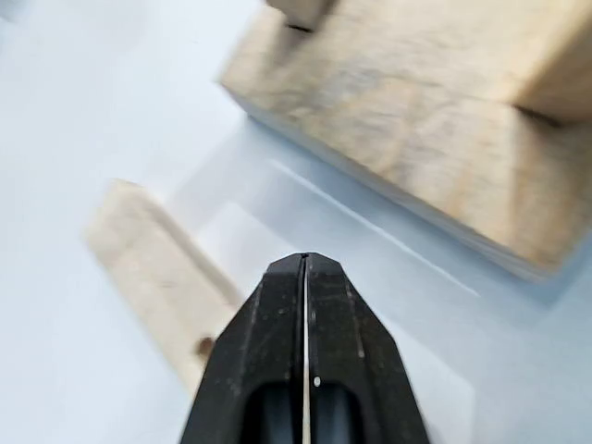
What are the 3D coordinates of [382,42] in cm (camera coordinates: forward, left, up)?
(10.8, -3.1, 7.7)

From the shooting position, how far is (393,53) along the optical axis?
105 mm

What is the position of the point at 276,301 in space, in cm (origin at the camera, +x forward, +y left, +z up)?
(7.0, 0.6, -1.5)

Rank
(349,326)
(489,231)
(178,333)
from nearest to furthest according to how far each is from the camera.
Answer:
(349,326), (489,231), (178,333)

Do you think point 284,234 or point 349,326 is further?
point 284,234

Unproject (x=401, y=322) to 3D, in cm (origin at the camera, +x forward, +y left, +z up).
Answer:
(9.8, -3.5, -2.8)

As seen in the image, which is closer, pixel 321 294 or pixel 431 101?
pixel 321 294

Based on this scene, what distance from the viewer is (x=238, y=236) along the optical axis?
13.0 cm

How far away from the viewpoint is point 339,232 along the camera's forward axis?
0.371 ft

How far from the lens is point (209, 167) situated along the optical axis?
0.143 metres

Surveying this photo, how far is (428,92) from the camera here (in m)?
0.098

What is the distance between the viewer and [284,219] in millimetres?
123

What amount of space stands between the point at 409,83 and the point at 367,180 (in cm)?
3.6

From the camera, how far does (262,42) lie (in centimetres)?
13.2

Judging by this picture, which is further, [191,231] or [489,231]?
[191,231]

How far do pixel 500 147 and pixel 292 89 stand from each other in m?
0.082

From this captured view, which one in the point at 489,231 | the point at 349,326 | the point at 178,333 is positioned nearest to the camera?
the point at 349,326

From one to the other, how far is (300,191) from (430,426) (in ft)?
0.316

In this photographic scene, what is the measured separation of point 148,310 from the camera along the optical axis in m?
0.123

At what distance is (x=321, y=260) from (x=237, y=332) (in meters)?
0.047

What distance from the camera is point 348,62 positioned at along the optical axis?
112mm

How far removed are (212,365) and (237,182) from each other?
94 mm

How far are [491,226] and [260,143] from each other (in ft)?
0.331
